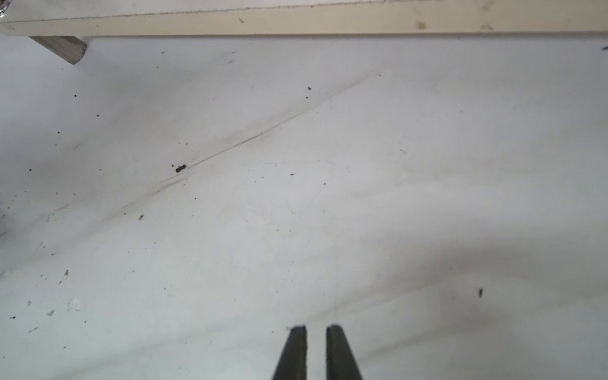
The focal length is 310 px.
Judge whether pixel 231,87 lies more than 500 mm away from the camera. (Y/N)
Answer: N
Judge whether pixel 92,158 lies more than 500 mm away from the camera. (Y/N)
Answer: N
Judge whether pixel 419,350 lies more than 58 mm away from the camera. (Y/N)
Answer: Y
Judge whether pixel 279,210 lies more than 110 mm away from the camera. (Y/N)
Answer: Y
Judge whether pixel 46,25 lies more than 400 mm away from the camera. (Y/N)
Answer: N
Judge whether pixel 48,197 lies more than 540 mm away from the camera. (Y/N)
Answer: N
